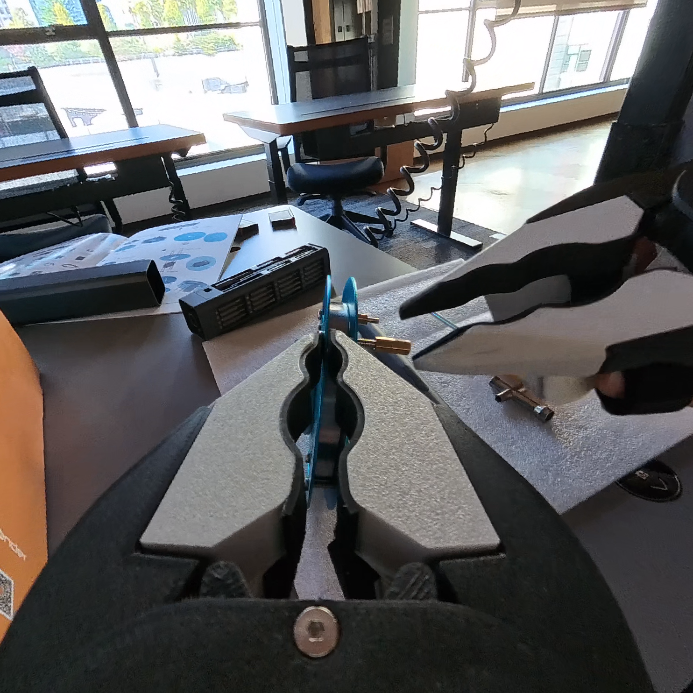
the point at (x=2, y=232) camera range ... 1.6 meters
Euclidean the point at (x=170, y=18)–the point at (x=518, y=60) ... 3.5 meters
the point at (x=516, y=236) or the point at (x=375, y=180) farther away ... the point at (x=375, y=180)
the point at (x=170, y=18) compared to the point at (x=545, y=2), nearer ... the point at (x=170, y=18)
depth reading for the point at (x=518, y=60) ... 4.4 meters
the point at (x=2, y=232) to the point at (x=516, y=236) straight line ... 2.2 meters
